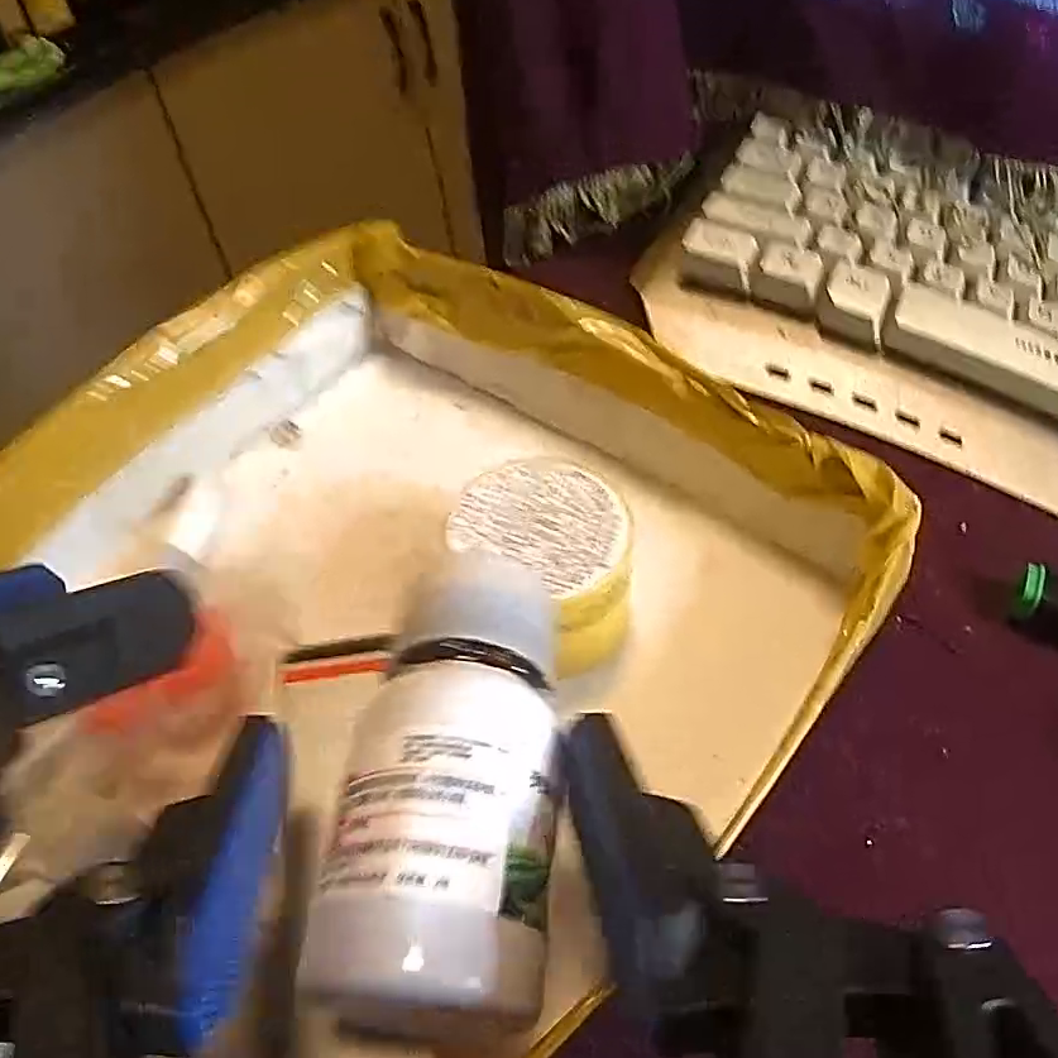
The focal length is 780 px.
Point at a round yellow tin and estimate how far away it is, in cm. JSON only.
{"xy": [563, 545], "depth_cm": 15.8}
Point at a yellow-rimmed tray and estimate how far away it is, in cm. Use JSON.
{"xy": [885, 513], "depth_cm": 14.5}
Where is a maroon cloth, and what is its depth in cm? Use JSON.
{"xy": [1019, 831], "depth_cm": 12.3}
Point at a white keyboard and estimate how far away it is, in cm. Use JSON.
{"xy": [1030, 324], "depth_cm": 18.4}
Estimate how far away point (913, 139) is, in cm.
21.8
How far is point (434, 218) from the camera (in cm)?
114.5
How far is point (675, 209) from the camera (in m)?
0.27
